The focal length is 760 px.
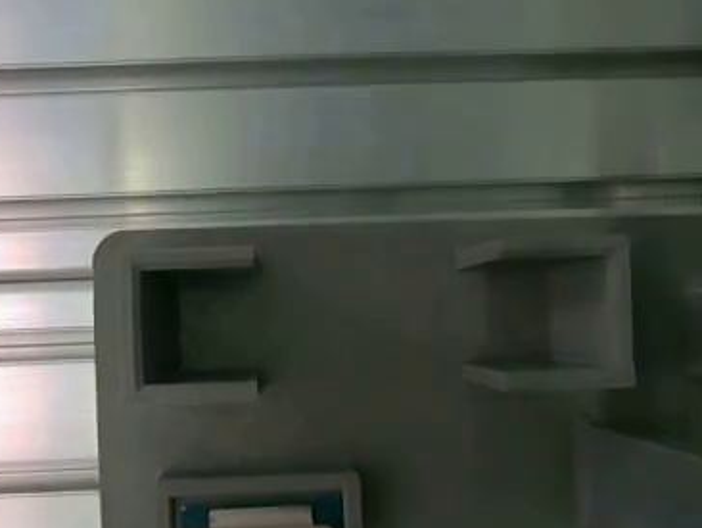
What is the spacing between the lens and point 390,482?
8.77 inches

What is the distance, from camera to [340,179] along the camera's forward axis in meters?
0.233

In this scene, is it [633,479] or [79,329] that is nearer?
[633,479]

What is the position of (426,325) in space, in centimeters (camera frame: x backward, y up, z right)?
(-22.7, -1.8, 2.2)

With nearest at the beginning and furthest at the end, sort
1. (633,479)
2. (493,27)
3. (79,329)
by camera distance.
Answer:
1. (633,479)
2. (79,329)
3. (493,27)

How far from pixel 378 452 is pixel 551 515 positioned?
2.18 inches

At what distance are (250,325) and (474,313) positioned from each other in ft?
0.218

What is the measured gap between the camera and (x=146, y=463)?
0.214m

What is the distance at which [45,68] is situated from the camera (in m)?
0.224

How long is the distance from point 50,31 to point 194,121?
5.1cm

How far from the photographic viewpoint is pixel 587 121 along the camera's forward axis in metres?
0.243

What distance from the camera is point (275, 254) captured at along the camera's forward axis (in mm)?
222

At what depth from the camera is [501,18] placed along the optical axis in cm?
24.2

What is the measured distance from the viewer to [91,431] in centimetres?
21.8

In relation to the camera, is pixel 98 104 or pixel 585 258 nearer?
pixel 585 258

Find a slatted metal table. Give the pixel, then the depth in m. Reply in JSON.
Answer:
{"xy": [242, 108], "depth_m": 0.230}

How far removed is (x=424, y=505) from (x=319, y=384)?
1.88 inches

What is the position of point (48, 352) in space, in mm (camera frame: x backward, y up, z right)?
(-220, -26, -91)
